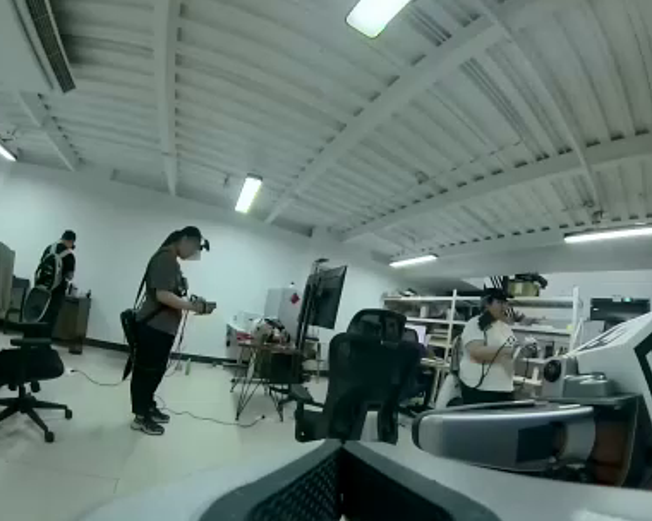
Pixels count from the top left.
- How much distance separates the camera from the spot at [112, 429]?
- 130.9 cm
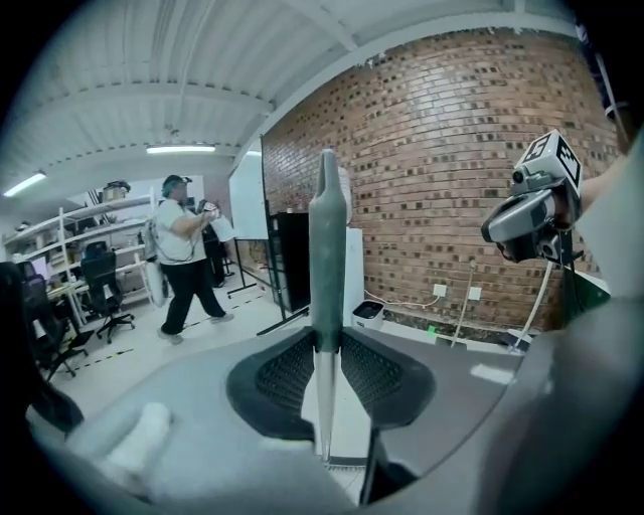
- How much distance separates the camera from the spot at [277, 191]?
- 200.3 cm
